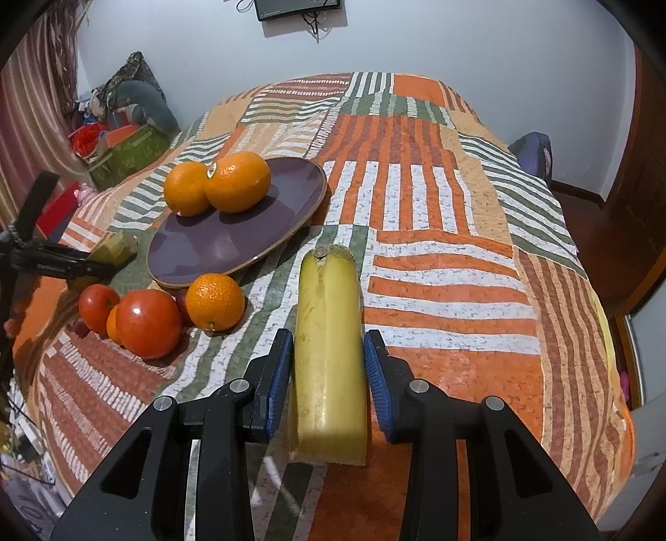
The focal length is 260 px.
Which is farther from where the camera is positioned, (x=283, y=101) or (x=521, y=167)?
(x=283, y=101)

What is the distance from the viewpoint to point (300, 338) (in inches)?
4.33

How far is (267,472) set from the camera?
9.2 centimetres

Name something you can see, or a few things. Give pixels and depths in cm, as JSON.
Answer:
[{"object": "mandarin", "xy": [214, 302], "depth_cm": 13.8}, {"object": "dark purple plate", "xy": [233, 241], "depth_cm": 21.4}]

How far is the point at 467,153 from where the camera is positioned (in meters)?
0.30

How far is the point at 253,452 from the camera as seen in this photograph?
98 millimetres

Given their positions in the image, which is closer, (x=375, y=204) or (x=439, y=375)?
(x=439, y=375)

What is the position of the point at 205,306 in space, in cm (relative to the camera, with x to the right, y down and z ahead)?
(-7.0, 1.7, 13.7)

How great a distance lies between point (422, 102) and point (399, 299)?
0.44m

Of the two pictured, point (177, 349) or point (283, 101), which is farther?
point (283, 101)

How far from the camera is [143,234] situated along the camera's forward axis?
0.882 ft

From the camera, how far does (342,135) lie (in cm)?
33.9

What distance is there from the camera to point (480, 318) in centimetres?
13.2

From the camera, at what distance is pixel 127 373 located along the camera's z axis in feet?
0.44

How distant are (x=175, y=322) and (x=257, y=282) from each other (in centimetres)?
6.4

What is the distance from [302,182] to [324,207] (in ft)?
0.14

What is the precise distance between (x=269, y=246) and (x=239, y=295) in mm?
44

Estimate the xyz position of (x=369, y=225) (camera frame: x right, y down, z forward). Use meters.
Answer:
(0.035, -0.040, 0.198)
